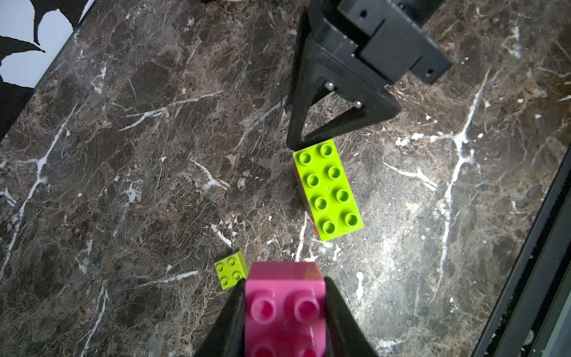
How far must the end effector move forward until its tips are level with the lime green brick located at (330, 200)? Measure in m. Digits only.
0.059
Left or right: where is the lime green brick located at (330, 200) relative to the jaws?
right
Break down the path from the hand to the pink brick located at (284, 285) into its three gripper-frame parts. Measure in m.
0.001 right, 0.016 up, 0.011 back
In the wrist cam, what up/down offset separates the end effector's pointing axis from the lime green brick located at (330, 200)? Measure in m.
0.007 up
